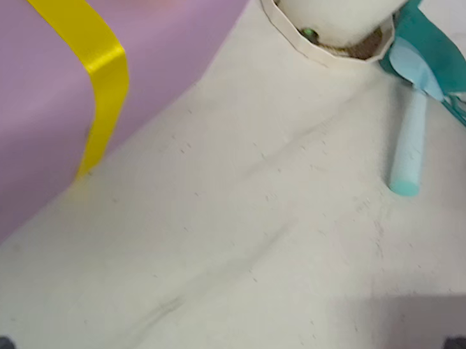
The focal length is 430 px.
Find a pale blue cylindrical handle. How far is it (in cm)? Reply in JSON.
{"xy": [410, 142], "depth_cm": 40.0}
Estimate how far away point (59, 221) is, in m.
0.269
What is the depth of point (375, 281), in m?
0.345
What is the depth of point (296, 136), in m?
0.379
